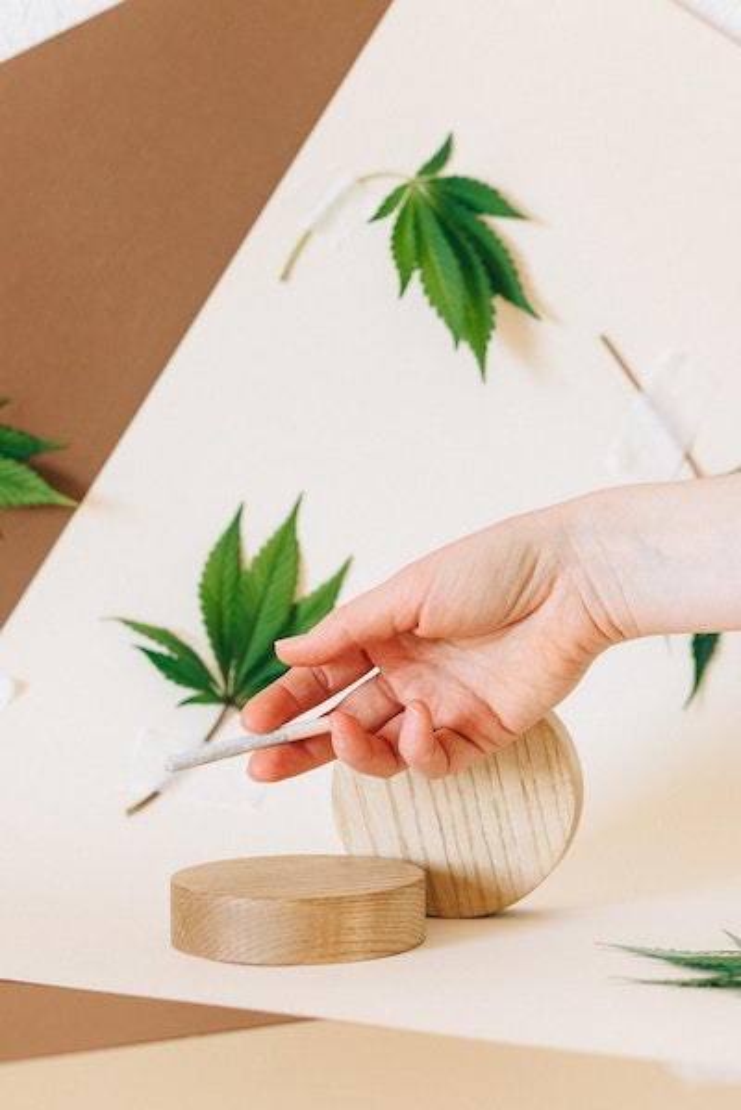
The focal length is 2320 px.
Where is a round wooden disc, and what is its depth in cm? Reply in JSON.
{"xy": [297, 908], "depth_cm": 97.3}
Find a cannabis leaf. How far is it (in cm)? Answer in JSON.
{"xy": [239, 621], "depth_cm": 124.6}
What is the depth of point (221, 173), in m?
1.256
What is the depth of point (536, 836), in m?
1.053
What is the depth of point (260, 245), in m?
1.260
